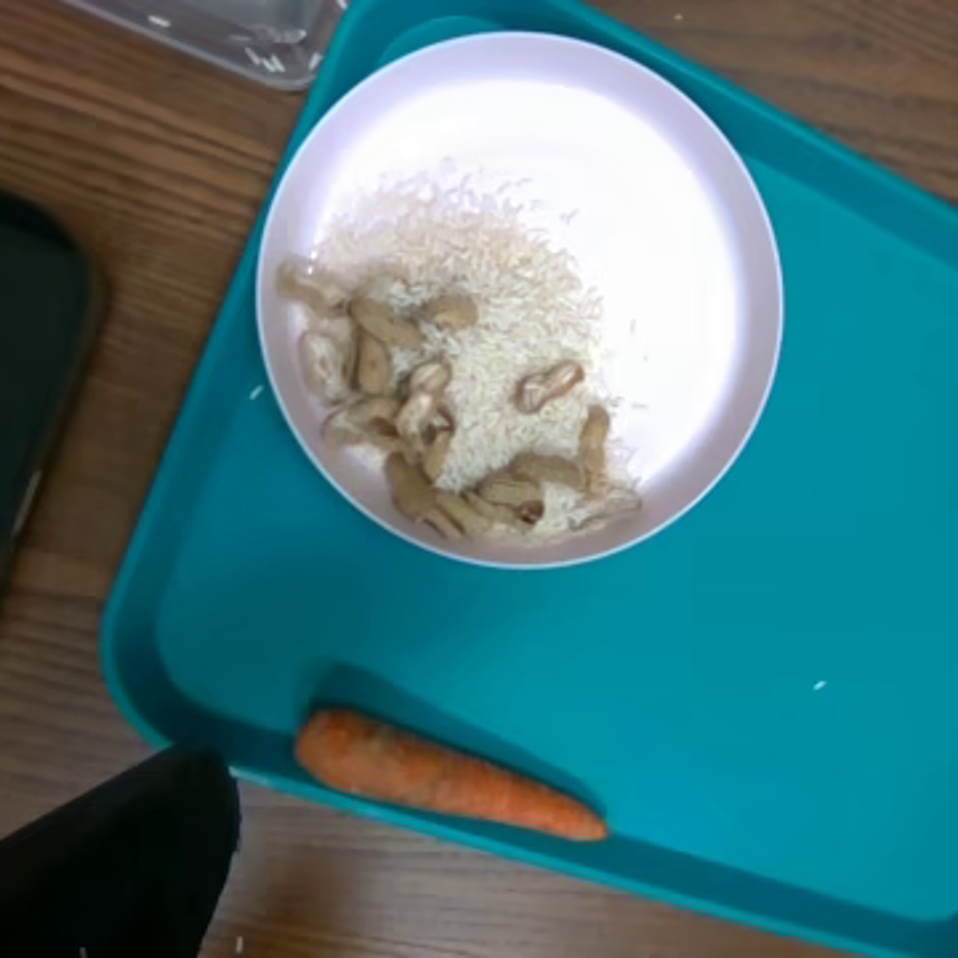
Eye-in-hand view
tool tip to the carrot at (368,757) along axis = 16 cm
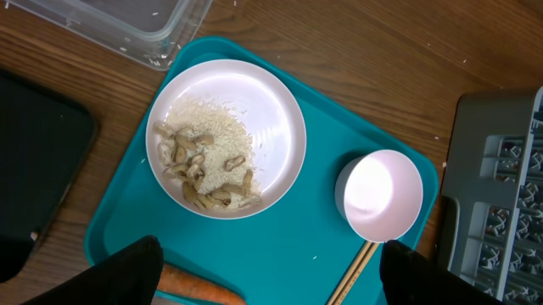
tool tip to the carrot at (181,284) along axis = 14 cm
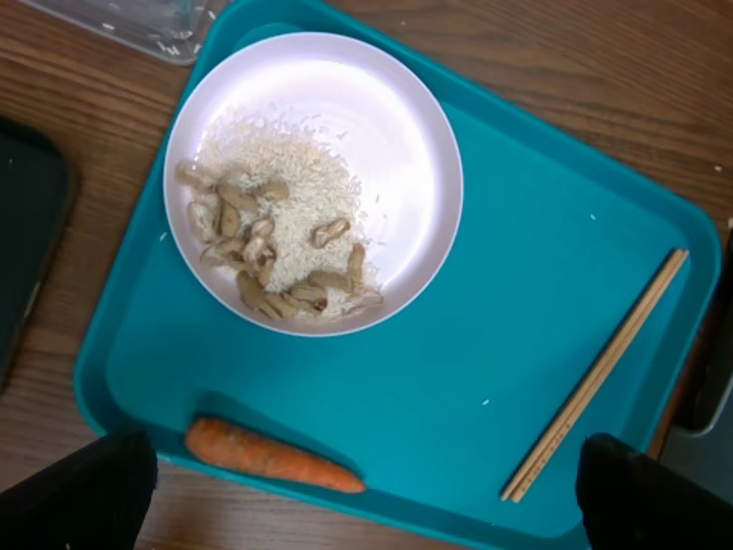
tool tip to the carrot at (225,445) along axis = 16 cm
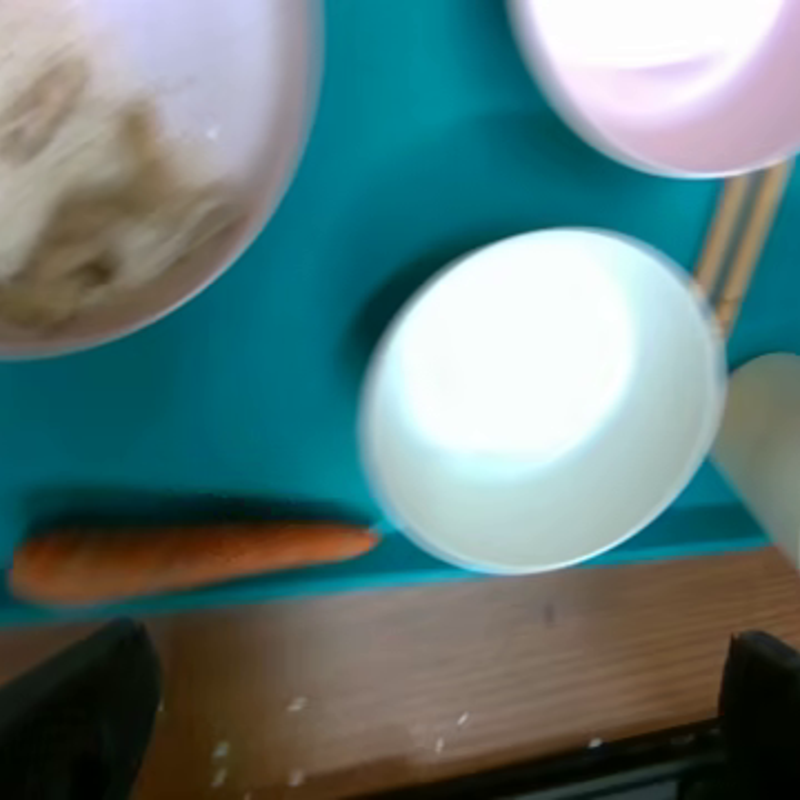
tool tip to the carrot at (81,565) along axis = 12 cm
